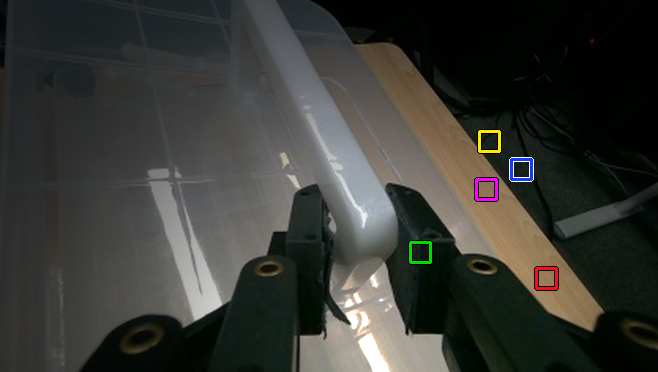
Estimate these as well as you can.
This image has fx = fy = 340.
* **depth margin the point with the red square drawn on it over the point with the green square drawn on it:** 30.6 centimetres
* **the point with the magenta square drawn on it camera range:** 43.7 centimetres
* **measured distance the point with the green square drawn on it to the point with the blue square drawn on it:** 160.2 centimetres
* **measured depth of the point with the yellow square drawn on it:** 151.8 centimetres
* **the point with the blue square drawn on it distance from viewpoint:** 146.0 centimetres
